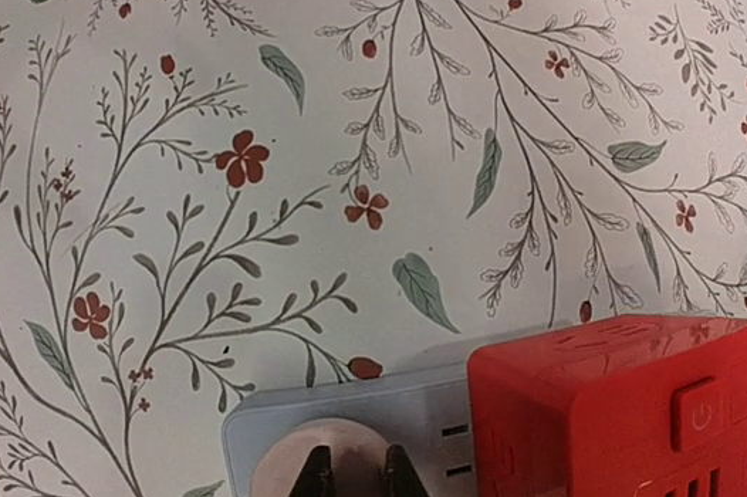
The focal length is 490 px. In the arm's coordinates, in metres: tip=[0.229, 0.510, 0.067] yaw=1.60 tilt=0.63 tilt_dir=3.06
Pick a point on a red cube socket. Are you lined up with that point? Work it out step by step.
Red cube socket: pixel (626, 428)
Spot straight below the gripper: (355, 464)
Gap right in the image ≈ 0.047 m
Gap up in the image ≈ 0.009 m
Image right, in the arm's axes = (cos(yaw), sin(yaw)) = (cos(1.60), sin(1.60)) = (-0.029, 1.000)
Image up, in the arm's axes = (-sin(yaw), cos(yaw)) = (-1.000, -0.029)
Move = gap right × image right + gap up × image up = 0.047 × (-0.029, 1.000) + 0.009 × (-1.000, -0.029) = (-0.010, 0.047) m
Goal = tip + move = (0.229, 0.510) + (-0.010, 0.047) = (0.219, 0.557) m
Length of the move = √((-0.010)² + 0.047²) = 0.048 m
Lined up (within 0.02 m)? 0.048 ≥ 0.02, so no
